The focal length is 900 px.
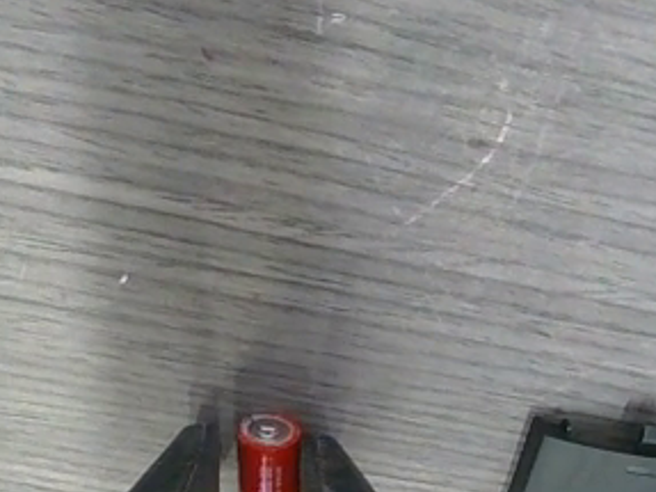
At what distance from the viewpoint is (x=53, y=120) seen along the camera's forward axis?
12.3 cm

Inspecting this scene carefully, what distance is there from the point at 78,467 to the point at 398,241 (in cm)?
6.6

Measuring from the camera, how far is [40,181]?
12.7 cm

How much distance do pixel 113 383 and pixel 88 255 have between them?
0.023 meters

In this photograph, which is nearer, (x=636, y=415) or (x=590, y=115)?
(x=590, y=115)

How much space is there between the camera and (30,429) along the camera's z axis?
0.143 meters

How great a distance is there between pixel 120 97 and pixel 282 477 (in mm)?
63

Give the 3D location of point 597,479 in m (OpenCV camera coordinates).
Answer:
(0.044, 0.038, 0.146)

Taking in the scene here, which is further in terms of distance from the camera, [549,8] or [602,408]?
[602,408]

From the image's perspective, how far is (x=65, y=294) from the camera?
0.134 m

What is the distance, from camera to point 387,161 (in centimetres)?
12.8

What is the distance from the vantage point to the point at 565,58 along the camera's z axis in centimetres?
12.4

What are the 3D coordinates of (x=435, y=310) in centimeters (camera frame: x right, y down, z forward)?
(1.6, 1.0, 13.8)

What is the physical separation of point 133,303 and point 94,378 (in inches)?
0.60

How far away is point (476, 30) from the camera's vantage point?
12.2 cm

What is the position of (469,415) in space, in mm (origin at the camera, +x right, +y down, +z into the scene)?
(23, 28, 146)

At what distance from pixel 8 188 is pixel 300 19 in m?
0.047

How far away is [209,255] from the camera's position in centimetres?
13.2

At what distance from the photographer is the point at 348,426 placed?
0.146 meters
